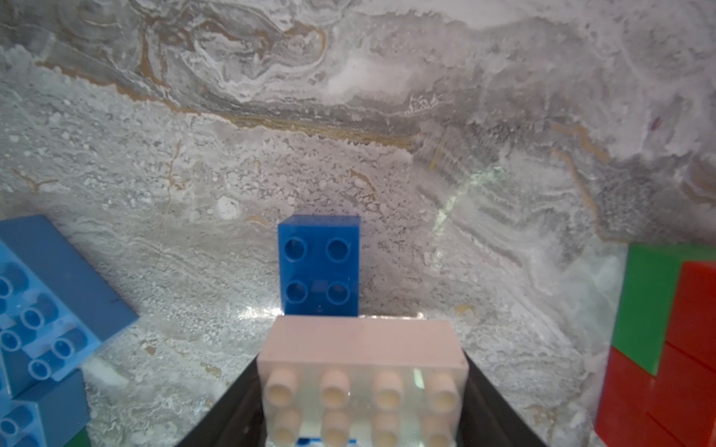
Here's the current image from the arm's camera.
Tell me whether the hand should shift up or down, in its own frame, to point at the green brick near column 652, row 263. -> Shift up.
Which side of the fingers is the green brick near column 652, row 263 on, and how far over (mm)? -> 122mm to the right, approximately.
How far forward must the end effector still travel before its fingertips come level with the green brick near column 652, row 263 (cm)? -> Looks like 2.4cm.
